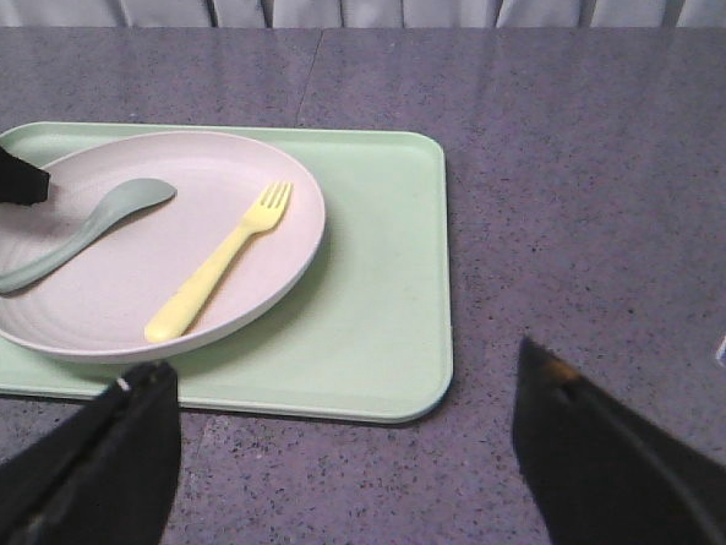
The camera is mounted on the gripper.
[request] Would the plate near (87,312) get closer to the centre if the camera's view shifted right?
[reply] no
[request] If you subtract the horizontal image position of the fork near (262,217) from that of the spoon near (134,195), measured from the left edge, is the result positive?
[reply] no
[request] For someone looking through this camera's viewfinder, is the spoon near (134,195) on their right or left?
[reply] left
